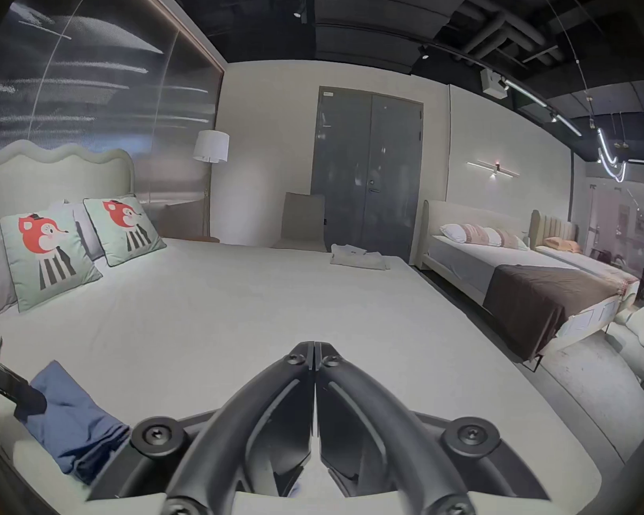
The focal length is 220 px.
Operator: How far from the camera would you say the surface at (513,276) is? Measure in meters. Just the number.
Robot: 1.22
Operator: Estimate the distance that separates the surface at (372,222) and the surface at (242,66). Measure in meters. Just the number.
Robot: 2.92
Operator: Tell me how far it is between the surface at (284,51) and the surface at (513,276). Measure in meters. Just the number.
Robot: 3.69
Operator: Could you check which is nearer to the camera, the surface at (313,242) or the surface at (387,177)?
Robot: surface at (313,242)
Operator: Let me know the depth of the surface at (284,51). Measure in meters. Just the number.
Robot: 2.22
